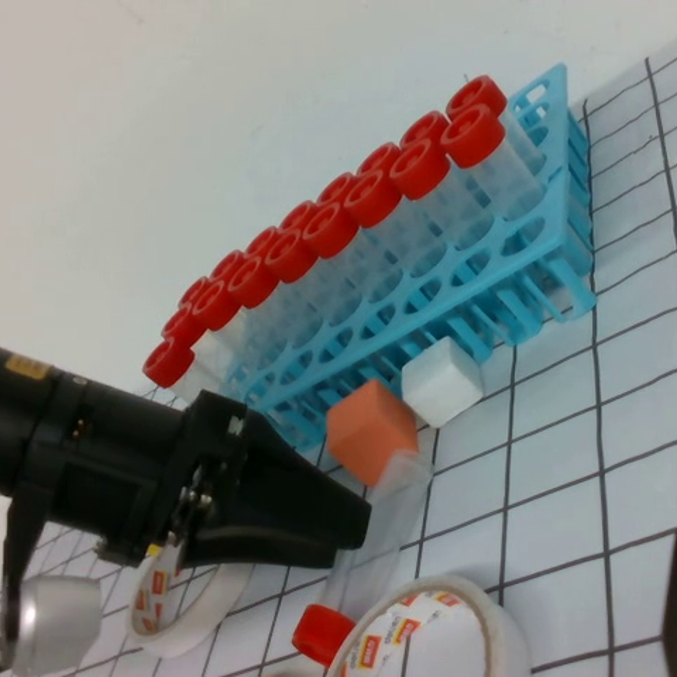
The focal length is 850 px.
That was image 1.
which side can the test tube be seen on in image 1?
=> right
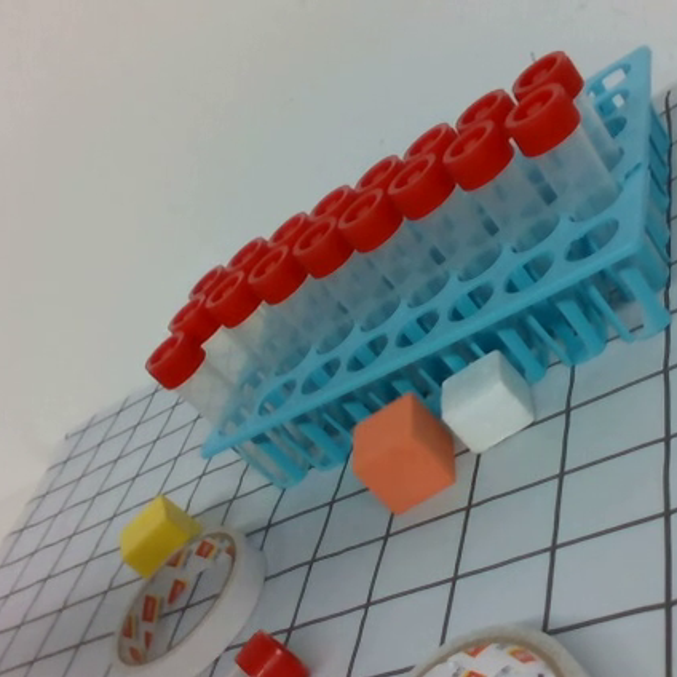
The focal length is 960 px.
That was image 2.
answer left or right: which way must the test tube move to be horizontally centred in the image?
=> left
